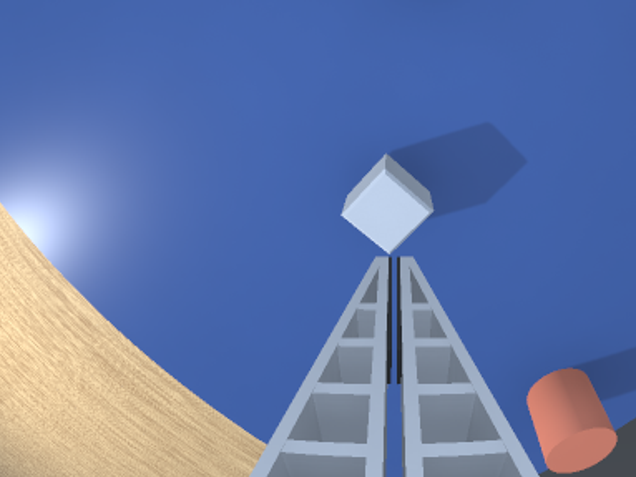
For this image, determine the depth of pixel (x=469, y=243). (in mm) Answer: 179 mm
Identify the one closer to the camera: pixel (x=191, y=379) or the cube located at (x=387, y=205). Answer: the cube located at (x=387, y=205)
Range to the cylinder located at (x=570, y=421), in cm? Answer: 17.0 cm
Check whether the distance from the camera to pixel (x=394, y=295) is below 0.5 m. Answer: yep
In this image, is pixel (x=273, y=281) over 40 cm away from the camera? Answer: nope
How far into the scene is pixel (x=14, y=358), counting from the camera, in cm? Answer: 138.2 cm
